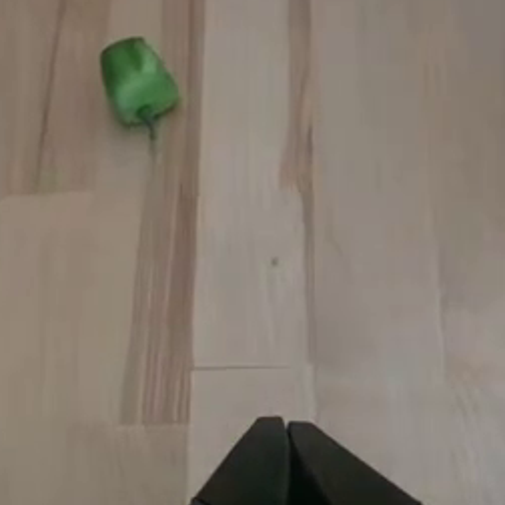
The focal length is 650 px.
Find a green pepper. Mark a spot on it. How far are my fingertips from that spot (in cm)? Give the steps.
Where the fingertips would meet: pixel (292, 445), depth ≈ 10.9 cm
Green pepper: pixel (139, 85), depth ≈ 26.6 cm
Forward = object depth - fingertip depth = 26.6 - 10.9 = 15.7 cm
Right of the fingertips ≈ -4.7 cm
Down from the fingertips ≈ -12.0 cm
Straight-line distance = sqrt(forward^2 + right^2 + down^2) = sqrt(15.7^2 + (-4.7)^2 + (-12.0)^2) = 20.3 cm
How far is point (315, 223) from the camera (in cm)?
26.0
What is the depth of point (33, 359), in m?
0.263
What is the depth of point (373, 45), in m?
0.278
